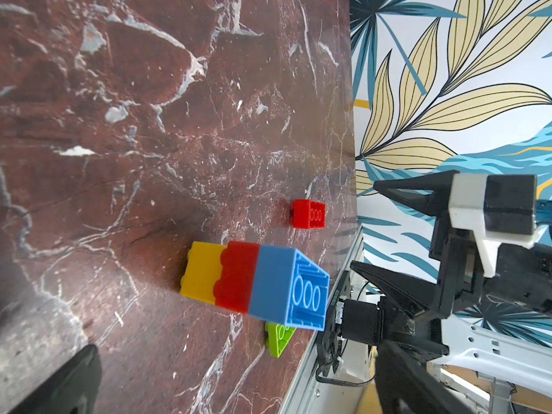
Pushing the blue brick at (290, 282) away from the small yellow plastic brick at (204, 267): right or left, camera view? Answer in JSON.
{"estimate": "right"}
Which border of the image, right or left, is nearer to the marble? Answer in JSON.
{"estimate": "left"}
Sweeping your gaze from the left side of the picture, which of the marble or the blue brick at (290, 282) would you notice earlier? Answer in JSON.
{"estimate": "the marble"}
